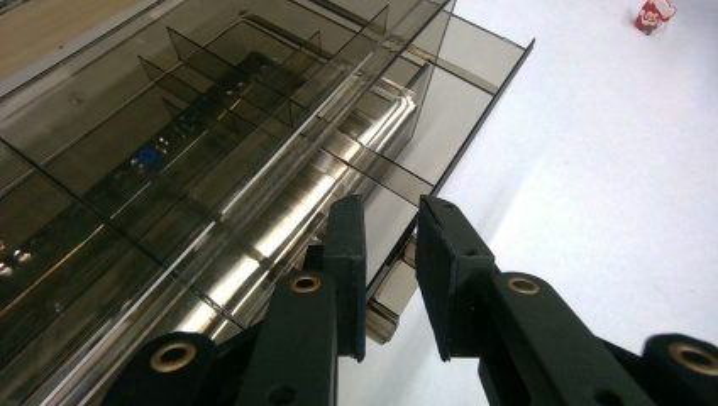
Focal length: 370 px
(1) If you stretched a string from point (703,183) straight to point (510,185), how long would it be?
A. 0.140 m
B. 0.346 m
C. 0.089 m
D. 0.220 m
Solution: A.
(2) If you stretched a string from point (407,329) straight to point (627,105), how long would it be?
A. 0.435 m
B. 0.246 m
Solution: B.
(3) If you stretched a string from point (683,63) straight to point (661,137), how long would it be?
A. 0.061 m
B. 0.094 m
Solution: B.
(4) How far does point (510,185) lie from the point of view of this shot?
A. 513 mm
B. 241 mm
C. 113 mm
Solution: B.
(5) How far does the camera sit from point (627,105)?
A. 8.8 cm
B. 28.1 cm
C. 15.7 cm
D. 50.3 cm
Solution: B.
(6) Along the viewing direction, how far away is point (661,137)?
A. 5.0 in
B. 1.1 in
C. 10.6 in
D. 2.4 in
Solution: C.
